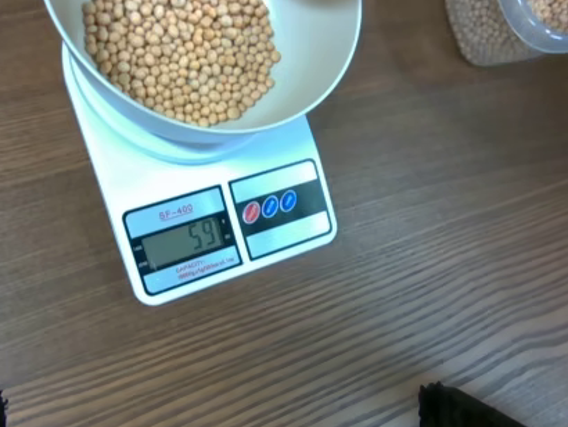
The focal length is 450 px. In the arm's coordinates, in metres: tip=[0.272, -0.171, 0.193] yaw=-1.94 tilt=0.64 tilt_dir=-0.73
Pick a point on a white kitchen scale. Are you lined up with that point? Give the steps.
White kitchen scale: pixel (193, 176)
Spot straight below the gripper: (139, 339)
Offset right in the picture ≈ 0.028 m
Offset up in the picture ≈ 0.104 m
Picture right, in the arm's axes = (cos(yaw), sin(yaw)) = (cos(-1.94), sin(-1.94)) = (-0.361, -0.933)
Picture up, in the arm's axes = (-sin(yaw), cos(yaw)) = (0.933, -0.361)
Move = offset right * picture right + offset up * picture up = 0.028 * (-0.361, -0.933) + 0.104 * (0.933, -0.361) = (0.087, -0.064) m
Goal = tip + move = (0.272, -0.171) + (0.087, -0.064) = (0.359, -0.235) m
Length of the move = sqrt(0.087^2 + (-0.064)^2) = 0.108 m
Lined up (within 0.02 m)? 0.108 >= 0.02, so no
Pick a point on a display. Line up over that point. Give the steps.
Display: pixel (182, 244)
Spot straight below the gripper: (139, 339)
Offset right in the picture ≈ 0.023 m
Offset up in the picture ≈ 0.060 m
Picture right, in the arm's axes = (cos(yaw), sin(yaw)) = (cos(-1.94), sin(-1.94)) = (-0.361, -0.933)
Picture up, in the arm's axes = (-sin(yaw), cos(yaw)) = (0.933, -0.361)
Move = offset right * picture right + offset up * picture up = 0.023 * (-0.361, -0.933) + 0.060 * (0.933, -0.361) = (0.048, -0.043) m
Goal = tip + move = (0.272, -0.171) + (0.048, -0.043) = (0.320, -0.214) m
Length of the move = sqrt(0.048^2 + (-0.043)^2) = 0.064 m
Already lined up (within 0.02 m)? 0.064 >= 0.02, so no
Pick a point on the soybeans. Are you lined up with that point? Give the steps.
Soybeans: pixel (180, 51)
Spot straight below the gripper: (139, 339)
Offset right in the picture ≈ 0.013 m
Offset up in the picture ≈ 0.171 m
Picture right, in the arm's axes = (cos(yaw), sin(yaw)) = (cos(-1.94), sin(-1.94)) = (-0.361, -0.933)
Picture up, in the arm's axes = (-sin(yaw), cos(yaw)) = (0.933, -0.361)
Move = offset right * picture right + offset up * picture up = 0.013 * (-0.361, -0.933) + 0.171 * (0.933, -0.361) = (0.155, -0.074) m
Goal = tip + move = (0.272, -0.171) + (0.155, -0.074) = (0.427, -0.245) m
Length of the move = sqrt(0.155^2 + (-0.074)^2) = 0.172 m
Lined up (within 0.02 m)? 0.172 >= 0.02, so no
